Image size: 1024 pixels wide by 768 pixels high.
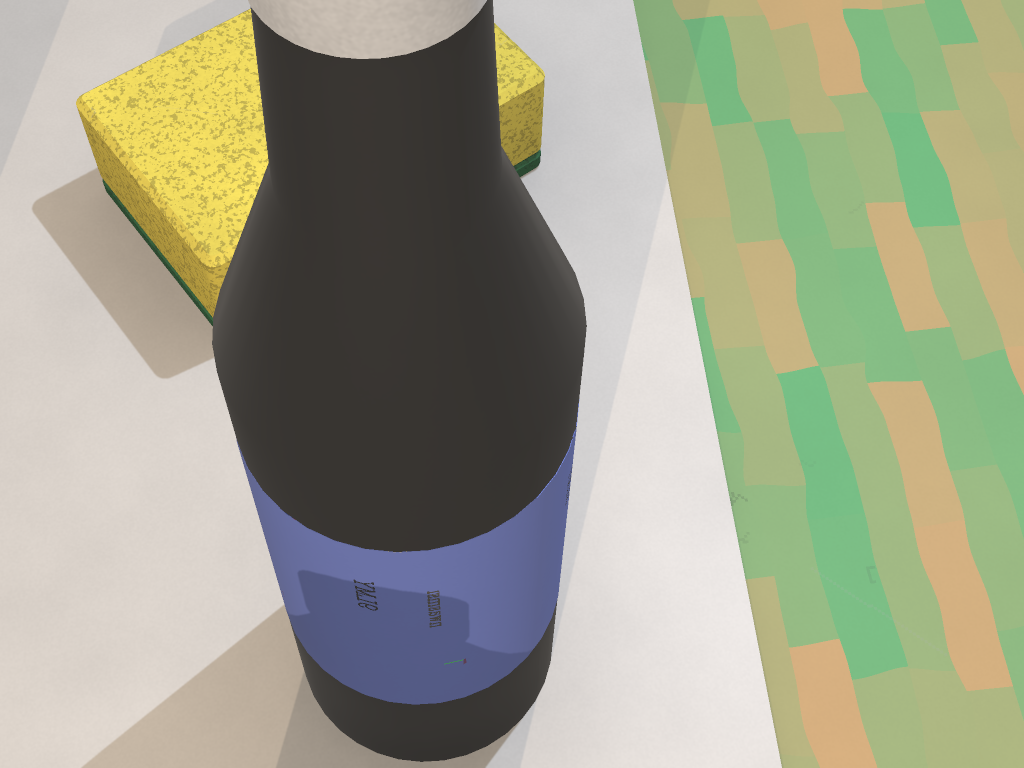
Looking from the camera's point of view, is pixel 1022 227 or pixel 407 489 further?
pixel 1022 227

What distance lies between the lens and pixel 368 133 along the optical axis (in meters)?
0.178

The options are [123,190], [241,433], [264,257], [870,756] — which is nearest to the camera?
[264,257]

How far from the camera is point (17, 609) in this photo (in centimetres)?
36.1

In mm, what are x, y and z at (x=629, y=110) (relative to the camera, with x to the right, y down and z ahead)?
(35, -81, 445)

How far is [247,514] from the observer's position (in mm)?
375

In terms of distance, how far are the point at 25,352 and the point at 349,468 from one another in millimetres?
205

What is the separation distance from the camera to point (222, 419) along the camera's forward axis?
0.388 metres

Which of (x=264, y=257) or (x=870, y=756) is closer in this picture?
(x=264, y=257)

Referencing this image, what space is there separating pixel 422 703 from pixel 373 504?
0.092 m

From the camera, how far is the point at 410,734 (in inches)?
12.85

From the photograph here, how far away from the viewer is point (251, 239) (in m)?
0.215

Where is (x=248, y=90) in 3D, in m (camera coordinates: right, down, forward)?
(-0.070, -0.078, 0.396)

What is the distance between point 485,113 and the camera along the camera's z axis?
0.188m

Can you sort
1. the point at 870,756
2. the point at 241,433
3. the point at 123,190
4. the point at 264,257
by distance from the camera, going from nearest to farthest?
the point at 264,257 < the point at 241,433 < the point at 870,756 < the point at 123,190

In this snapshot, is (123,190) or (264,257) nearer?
(264,257)

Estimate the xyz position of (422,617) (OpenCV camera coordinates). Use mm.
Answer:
(-16, 42, 269)

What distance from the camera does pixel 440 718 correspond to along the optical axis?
0.318 m

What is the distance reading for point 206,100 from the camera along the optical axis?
1.291 ft

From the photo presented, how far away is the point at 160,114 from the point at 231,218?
0.040 m

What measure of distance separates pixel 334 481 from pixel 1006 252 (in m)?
0.262

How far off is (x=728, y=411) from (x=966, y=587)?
0.243 ft

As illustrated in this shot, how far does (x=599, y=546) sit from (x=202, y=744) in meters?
0.106
